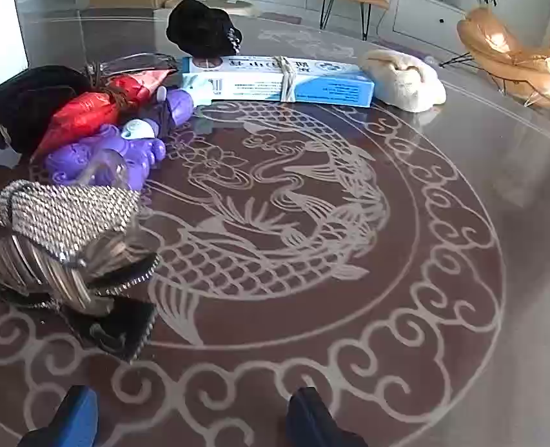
is the camera less than 200 mm away from point x=125, y=206
yes
Which sits closer to the camera, point x=454, y=112 or point x=438, y=192, in this frame?
point x=438, y=192
What's nearer the camera in this picture, point x=461, y=8 or point x=68, y=238?
point x=68, y=238
What distance is there between point x=62, y=329 and point x=68, y=238, in millimeters?
48 mm
What's the range from the camera to point x=62, y=329, in millimeters?
129 mm
Tell me how far into the scene point x=502, y=392 sits, measured from the camera. In millimeters, please.
138 mm
How far from point x=125, y=206 is point x=461, y=8, in millimeters?
2818 mm
Please determine how far apart point x=502, y=392 and point x=438, y=192 are. In millimeters, please.
127 mm
